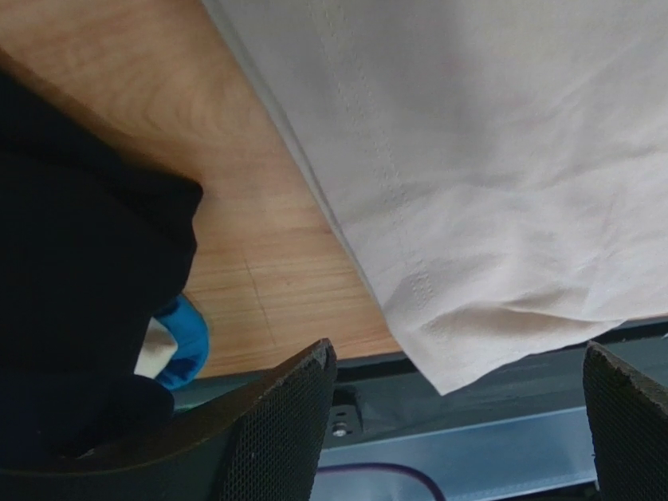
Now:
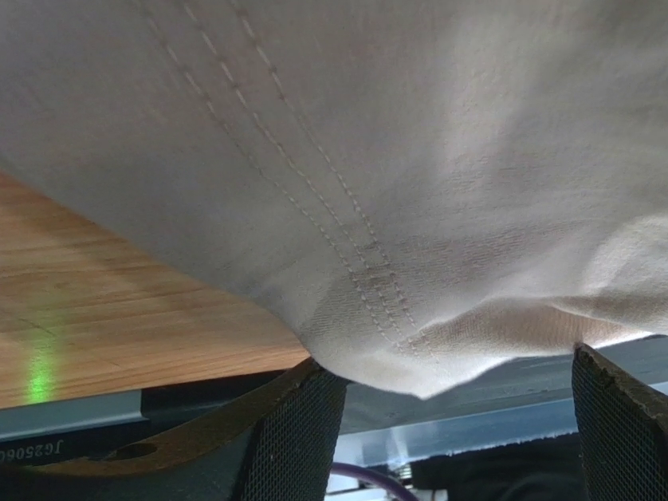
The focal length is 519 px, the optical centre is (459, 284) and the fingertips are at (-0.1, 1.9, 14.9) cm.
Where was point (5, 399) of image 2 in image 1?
[244, 363]
